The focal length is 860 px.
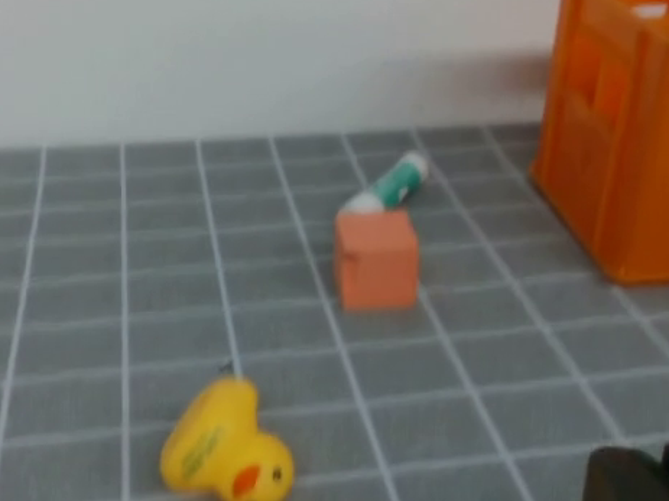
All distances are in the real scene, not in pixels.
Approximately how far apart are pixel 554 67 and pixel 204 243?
0.745ft

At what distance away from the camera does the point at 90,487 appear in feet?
1.083

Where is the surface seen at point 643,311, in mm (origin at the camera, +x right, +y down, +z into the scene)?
(152, 30, 432)

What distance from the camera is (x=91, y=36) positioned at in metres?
0.568

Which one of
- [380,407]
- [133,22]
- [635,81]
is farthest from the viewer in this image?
[133,22]

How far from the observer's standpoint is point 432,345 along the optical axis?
0.408 m

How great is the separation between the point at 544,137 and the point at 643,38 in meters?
0.129

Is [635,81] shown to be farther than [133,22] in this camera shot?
No

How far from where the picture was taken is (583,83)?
0.487 metres

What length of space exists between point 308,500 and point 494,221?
24.1cm

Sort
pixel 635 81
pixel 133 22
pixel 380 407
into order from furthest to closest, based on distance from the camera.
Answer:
pixel 133 22
pixel 635 81
pixel 380 407

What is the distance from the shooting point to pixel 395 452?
347mm

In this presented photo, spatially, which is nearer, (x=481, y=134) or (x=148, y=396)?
(x=148, y=396)

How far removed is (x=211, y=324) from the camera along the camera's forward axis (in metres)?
0.422

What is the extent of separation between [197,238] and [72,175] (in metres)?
0.123

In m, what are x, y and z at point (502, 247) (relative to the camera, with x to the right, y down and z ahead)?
(0.093, -0.002, 0.485)

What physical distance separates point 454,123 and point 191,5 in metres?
0.204

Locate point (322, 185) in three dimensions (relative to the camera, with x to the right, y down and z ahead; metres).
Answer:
(-0.007, -0.041, 0.552)

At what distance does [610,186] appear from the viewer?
44.2cm

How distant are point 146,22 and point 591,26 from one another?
0.279 meters

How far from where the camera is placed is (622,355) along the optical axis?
1.316 ft

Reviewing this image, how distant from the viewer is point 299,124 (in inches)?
24.49

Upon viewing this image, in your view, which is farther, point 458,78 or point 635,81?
point 458,78
